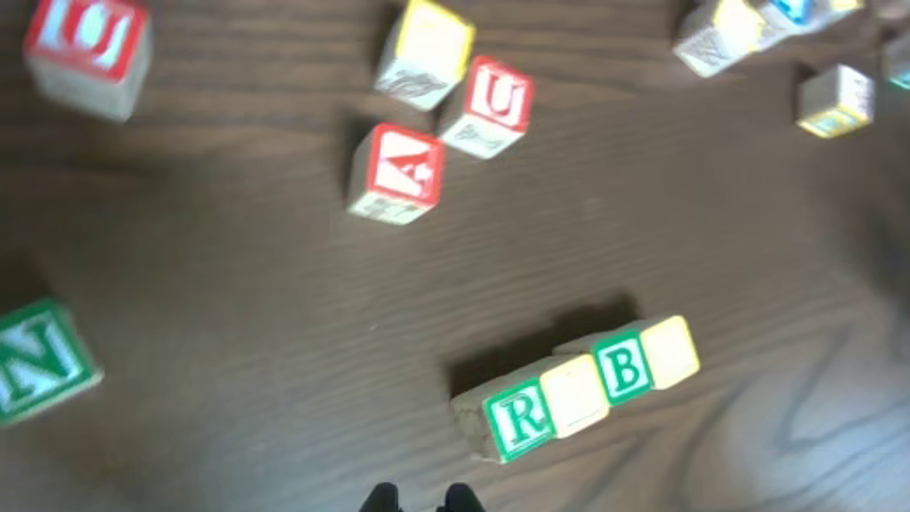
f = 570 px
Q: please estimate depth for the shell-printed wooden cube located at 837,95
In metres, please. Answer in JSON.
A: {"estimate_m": 0.360}
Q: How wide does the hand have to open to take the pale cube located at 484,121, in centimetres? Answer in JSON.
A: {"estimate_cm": 3.6}
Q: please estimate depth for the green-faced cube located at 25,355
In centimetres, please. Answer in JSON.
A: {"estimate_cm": 17.2}
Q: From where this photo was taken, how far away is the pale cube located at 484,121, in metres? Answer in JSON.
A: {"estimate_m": 0.250}
